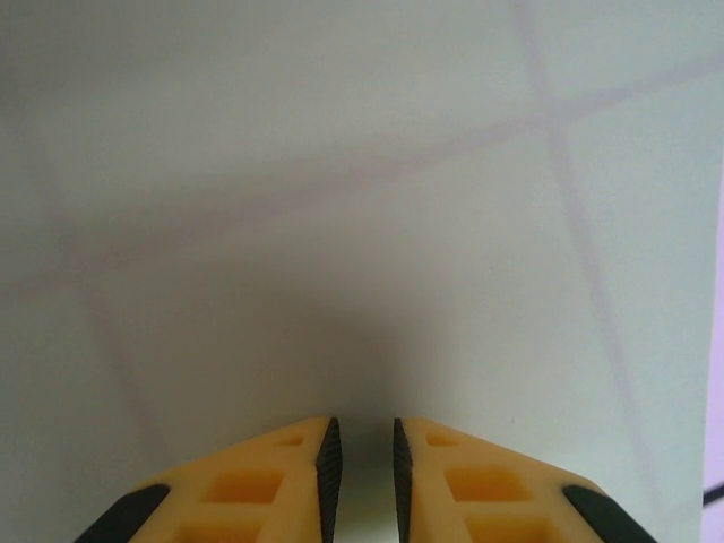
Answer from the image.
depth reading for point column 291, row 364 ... 9.2 centimeters
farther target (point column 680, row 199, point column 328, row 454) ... Point column 680, row 199
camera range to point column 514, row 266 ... 9.8 centimeters
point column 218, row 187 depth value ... 8.7 centimeters
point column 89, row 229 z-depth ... 8.4 centimeters
